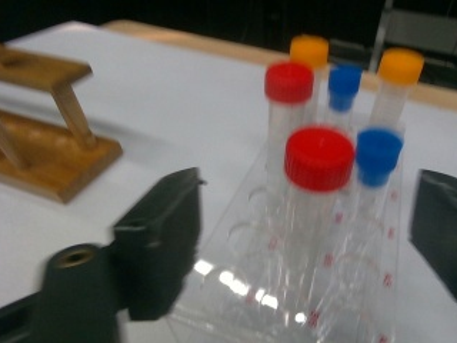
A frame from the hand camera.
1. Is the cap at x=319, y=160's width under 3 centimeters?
yes
